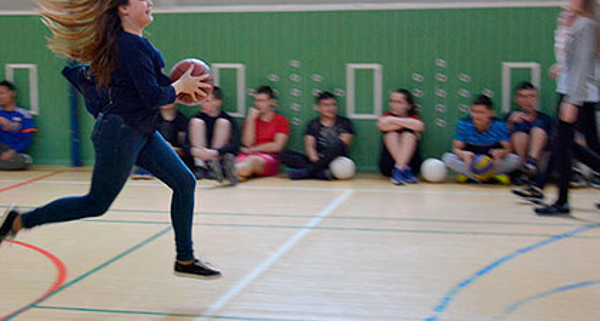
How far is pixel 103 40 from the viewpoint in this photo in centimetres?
368

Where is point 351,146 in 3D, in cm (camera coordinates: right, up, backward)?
(58, 16, -864)

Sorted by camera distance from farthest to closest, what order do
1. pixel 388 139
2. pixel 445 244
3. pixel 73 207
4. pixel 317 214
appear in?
pixel 388 139
pixel 317 214
pixel 445 244
pixel 73 207

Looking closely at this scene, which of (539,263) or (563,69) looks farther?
(563,69)

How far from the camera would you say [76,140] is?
9303 mm

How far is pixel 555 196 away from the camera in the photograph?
704 cm

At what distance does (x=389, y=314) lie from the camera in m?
3.69

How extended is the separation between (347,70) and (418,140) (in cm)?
118

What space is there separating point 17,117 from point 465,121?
208 inches

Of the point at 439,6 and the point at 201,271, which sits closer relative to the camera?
the point at 201,271

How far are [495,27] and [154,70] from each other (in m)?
5.41

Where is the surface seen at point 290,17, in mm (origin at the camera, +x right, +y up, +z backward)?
(-114, 1635, -8745)

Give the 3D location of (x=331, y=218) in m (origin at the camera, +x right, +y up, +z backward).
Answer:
(0.25, -0.46, -6.04)

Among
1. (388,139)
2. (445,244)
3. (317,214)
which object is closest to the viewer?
(445,244)

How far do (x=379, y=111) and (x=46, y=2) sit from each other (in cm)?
515

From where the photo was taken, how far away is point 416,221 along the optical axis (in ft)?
19.4

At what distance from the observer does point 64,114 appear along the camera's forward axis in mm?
9331

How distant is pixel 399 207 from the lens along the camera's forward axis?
21.4 feet

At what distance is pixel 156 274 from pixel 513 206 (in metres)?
3.36

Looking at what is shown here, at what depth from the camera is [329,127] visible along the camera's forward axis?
838cm

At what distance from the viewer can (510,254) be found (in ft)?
15.8

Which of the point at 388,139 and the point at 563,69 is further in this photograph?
the point at 388,139

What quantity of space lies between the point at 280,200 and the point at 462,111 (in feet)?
8.50
